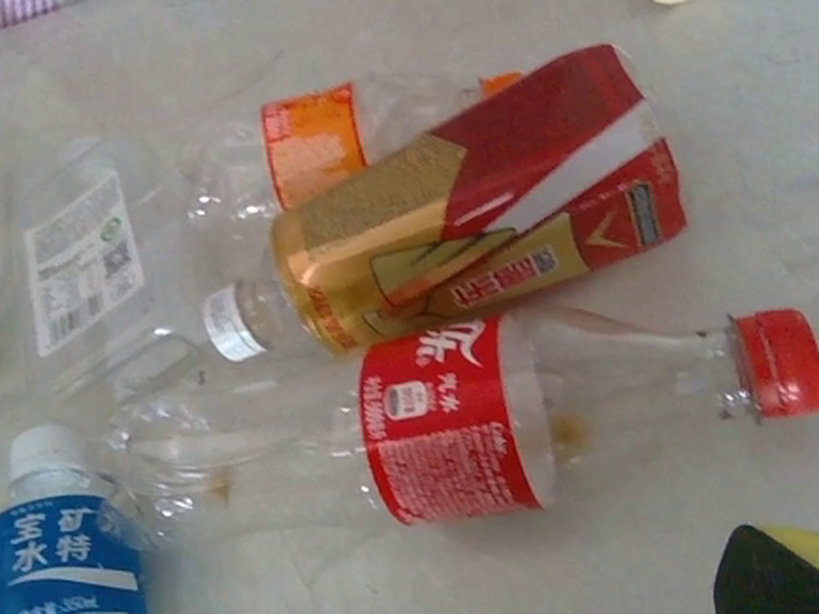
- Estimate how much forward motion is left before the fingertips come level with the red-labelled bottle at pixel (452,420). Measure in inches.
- approx. 4.3 inches
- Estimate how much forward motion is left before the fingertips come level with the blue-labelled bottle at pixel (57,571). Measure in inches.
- approx. 4.7 inches
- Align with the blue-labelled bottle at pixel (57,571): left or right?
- left
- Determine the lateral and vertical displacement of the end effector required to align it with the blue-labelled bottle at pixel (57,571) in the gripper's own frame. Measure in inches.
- left: 4.0 inches and down: 5.1 inches
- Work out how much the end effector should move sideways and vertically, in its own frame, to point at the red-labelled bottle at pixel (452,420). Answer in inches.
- right: 1.2 inches and down: 2.2 inches
